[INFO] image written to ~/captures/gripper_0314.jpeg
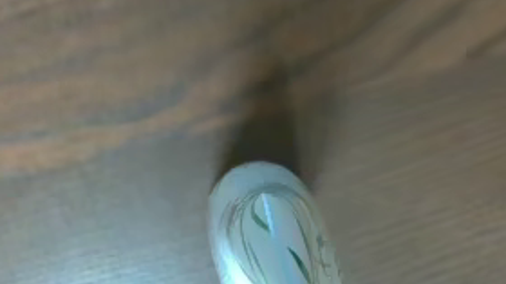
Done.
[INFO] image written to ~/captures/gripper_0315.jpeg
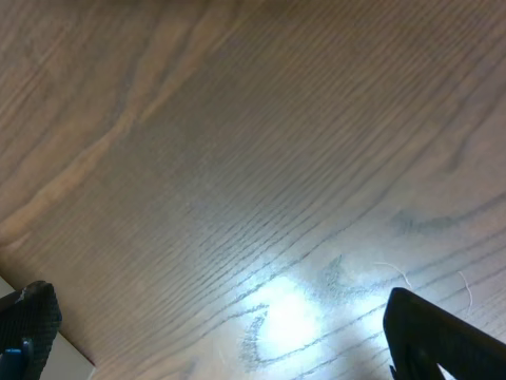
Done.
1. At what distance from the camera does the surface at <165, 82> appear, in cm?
24.9 cm.
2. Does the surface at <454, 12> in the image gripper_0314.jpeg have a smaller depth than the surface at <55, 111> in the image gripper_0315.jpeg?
No.
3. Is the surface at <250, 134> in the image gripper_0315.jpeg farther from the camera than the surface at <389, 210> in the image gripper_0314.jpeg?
No.
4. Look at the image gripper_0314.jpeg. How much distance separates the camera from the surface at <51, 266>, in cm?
29.4 cm.
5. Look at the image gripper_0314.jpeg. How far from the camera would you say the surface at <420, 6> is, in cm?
29.5 cm.
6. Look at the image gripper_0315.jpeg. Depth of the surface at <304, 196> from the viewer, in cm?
26.8 cm.
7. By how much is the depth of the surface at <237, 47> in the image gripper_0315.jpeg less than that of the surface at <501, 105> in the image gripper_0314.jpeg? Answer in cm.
5.6 cm.
